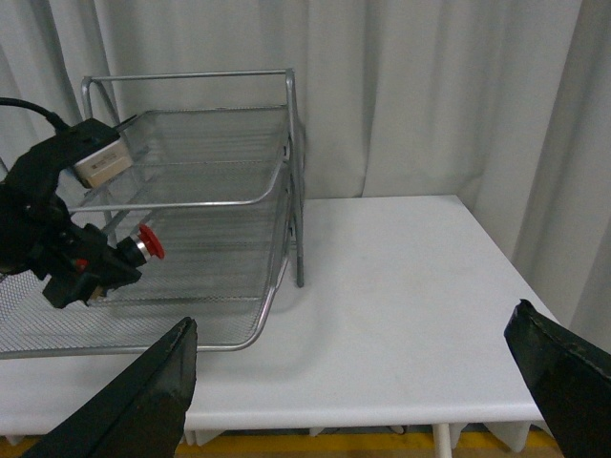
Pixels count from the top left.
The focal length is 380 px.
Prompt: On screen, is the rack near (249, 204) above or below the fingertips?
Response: above

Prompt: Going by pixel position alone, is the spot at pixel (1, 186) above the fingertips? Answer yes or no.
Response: yes

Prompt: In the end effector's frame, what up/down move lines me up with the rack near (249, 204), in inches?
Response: down by 4.1 inches

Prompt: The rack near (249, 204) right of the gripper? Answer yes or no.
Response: no

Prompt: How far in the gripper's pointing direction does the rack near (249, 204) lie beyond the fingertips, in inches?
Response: 11.2 inches

